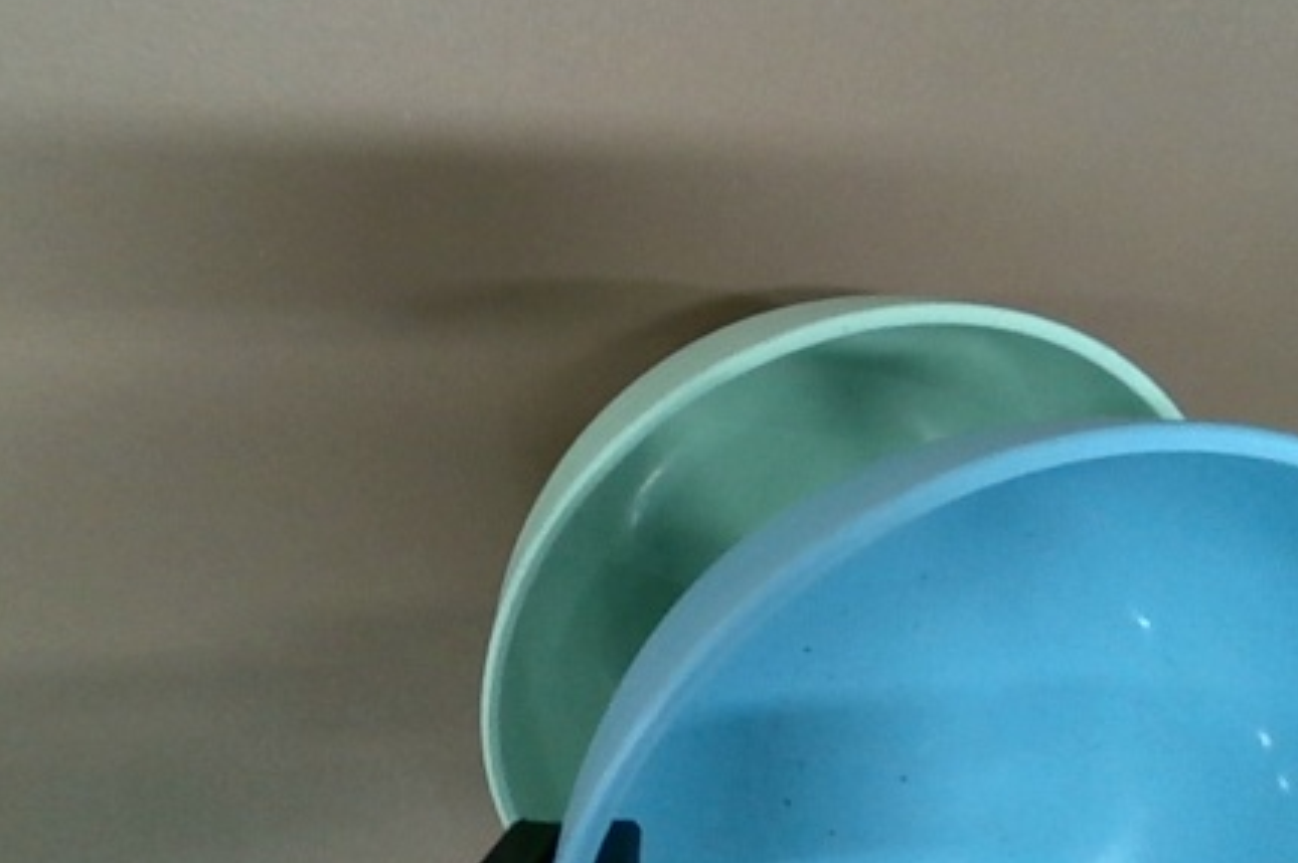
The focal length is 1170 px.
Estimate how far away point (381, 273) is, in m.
0.212
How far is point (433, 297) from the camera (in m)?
0.215
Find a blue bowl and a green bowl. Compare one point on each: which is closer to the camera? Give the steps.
Blue bowl: at (1106, 801), depth: about 16.0 cm
Green bowl: at (698, 496), depth: about 22.3 cm
Compare the depths: 16.0 < 22.3
Closer: blue bowl
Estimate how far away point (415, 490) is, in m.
0.230
